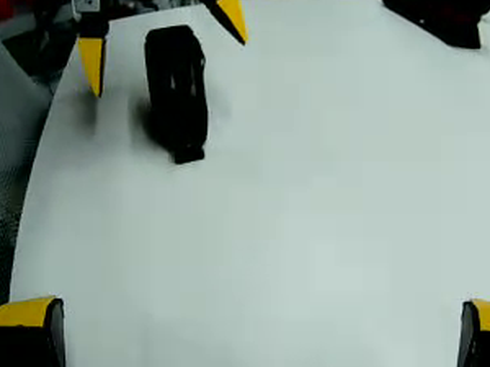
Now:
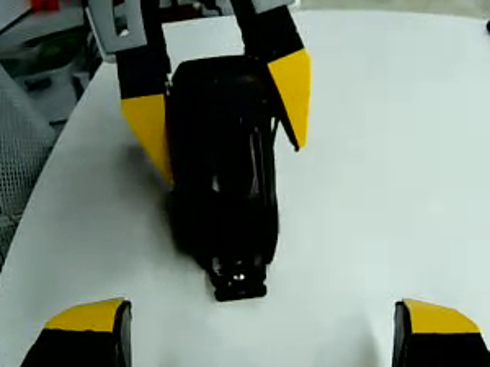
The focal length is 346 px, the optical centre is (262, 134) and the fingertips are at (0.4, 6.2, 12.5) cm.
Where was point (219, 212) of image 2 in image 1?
[174, 107]
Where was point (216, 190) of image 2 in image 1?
[173, 87]
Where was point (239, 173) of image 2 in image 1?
[189, 80]
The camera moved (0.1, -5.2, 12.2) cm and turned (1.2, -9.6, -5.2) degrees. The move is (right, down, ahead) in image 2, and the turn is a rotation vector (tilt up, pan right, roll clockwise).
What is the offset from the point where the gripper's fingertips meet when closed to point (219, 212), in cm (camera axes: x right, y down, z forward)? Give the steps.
Match in image 1: (174, 107)
Lens distortion: small
Without the rotation = (174, 107) rotated by (-1.2, 9.6, 5.2) degrees = (236, 110)
Disparity in y = 110 - 212 = -102 px
Pixels from centre = 110 - 134 = -24 px
Depth = (focal length × move down - pixels from centre × move ahead) / disparity = (346 × (-5.2) - (-24) × 12.2) / (-102) = (-1799.2 - (-292.8)) / (-102) = -1506.4 / (-102) = 14.8 cm
Right of the camera ≈ -1.9 cm
Down from the camera ≈ 3.5 cm
Offset = (right, down, depth) - fingertips = (-1.9, 3.5, 14.8) - (0.4, 6.2, 12.5) = (-2.3, -2.7, 2.3) cm
If I closed now, would that point be between the fingertips? no
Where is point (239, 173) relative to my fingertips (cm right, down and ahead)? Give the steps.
Match in image 1: (189, 80)
Lens distortion: small
Without the rotation = (189, 80) rotated by (-1.2, 9.6, 5.2) degrees = (253, 85)
Disparity in y = 85 - 173 = -88 px
Pixels from centre = 85 - 134 = -49 px
Depth = (focal length × move down - pixels from centre × move ahead) / disparity = (346 × (-5.2) - (-49) × 12.2) / (-88) = (-1799.2 - (-597.8)) / (-88) = -1201.4 / (-88) = 13.7 cm
Right of the camera = (x - centre x) × depth / focal length = (239 - 262) × 13.7 / 346 = -0.9 cm
Down from the camera = (y - centre y) × depth / focal length = (173 - 134) × 13.7 / 346 = 1.5 cm
Offset = (right, down, depth) - fingertips = (-0.9, 1.5, 13.7) - (0.4, 6.2, 12.5) = (-1.3, -4.7, 1.2) cm
If I closed now, would that point be between the fingertips? no
